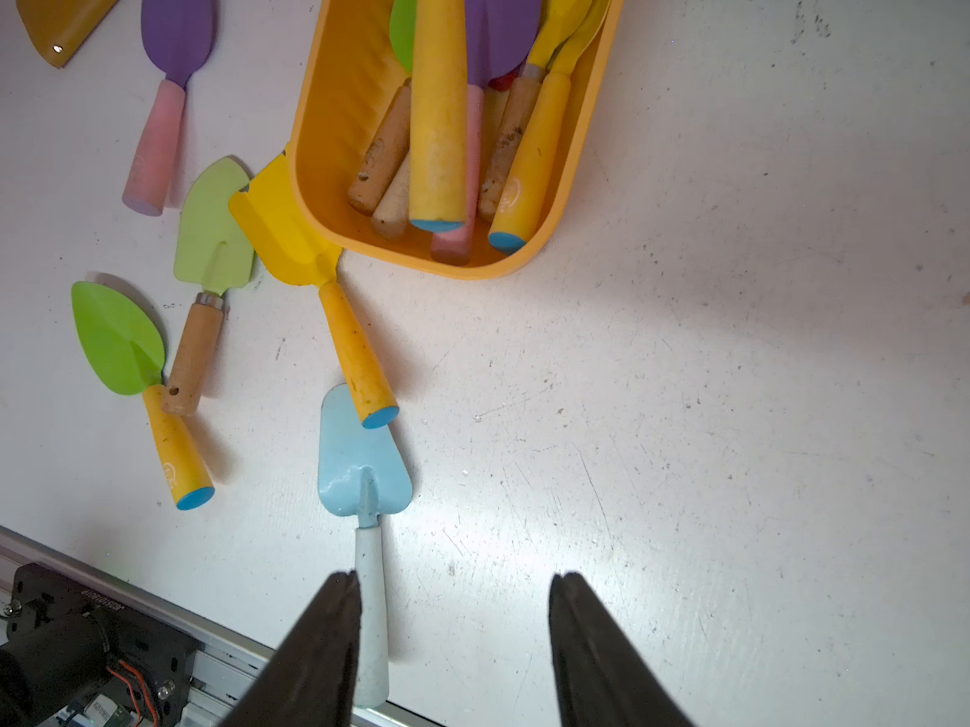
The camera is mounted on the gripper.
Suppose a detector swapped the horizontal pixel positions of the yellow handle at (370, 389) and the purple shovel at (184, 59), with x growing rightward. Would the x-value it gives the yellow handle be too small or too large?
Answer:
Too small.
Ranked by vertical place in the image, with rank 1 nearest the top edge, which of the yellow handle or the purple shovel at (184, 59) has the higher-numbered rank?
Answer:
The yellow handle.
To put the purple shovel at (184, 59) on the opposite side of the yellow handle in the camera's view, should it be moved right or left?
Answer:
Right.
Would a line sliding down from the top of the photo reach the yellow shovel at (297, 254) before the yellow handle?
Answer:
Yes.
